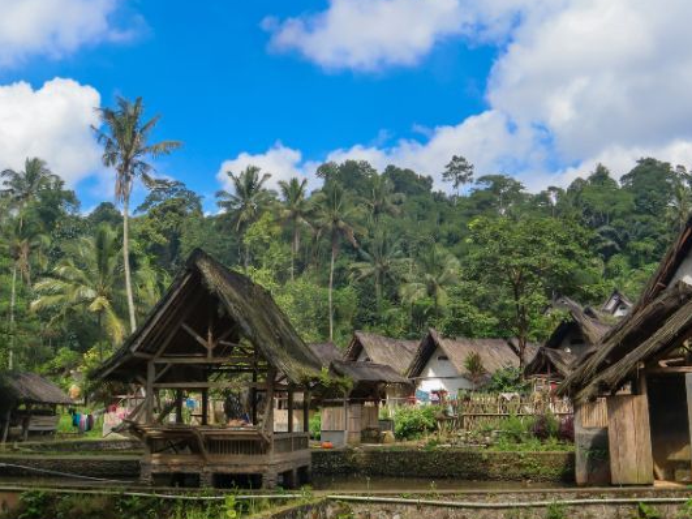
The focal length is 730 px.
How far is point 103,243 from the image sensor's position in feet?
142

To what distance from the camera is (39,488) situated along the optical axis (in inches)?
550

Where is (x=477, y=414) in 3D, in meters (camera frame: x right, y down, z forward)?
(4.47, 5.23, 24.33)

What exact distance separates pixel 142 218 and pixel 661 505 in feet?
220

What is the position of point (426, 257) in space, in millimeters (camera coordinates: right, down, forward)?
(6463, -147, 57689)

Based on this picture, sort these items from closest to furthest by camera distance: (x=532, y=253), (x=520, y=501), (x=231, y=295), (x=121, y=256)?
1. (x=520, y=501)
2. (x=231, y=295)
3. (x=532, y=253)
4. (x=121, y=256)

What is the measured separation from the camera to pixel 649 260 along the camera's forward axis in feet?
240

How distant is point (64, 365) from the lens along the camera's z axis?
4812 cm

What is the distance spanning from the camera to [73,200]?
72198 millimetres

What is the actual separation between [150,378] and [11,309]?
31053 mm

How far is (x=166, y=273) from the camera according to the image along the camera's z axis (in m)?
65.4

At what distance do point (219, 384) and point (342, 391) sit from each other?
15.4 ft

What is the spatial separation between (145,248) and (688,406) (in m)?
60.3

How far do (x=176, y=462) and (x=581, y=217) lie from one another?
68.8m

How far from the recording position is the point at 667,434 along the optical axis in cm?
1520

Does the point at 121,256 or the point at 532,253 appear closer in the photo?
the point at 532,253

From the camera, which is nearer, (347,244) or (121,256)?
(121,256)

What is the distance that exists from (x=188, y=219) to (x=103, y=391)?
57.3 m

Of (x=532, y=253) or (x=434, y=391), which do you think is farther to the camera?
(x=434, y=391)

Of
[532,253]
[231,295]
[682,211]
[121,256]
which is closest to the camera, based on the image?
[231,295]

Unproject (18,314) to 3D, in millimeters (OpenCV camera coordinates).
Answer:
(-20332, 3467, 45974)

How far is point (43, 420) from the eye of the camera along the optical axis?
1343 inches

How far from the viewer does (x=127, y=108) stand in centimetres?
4079
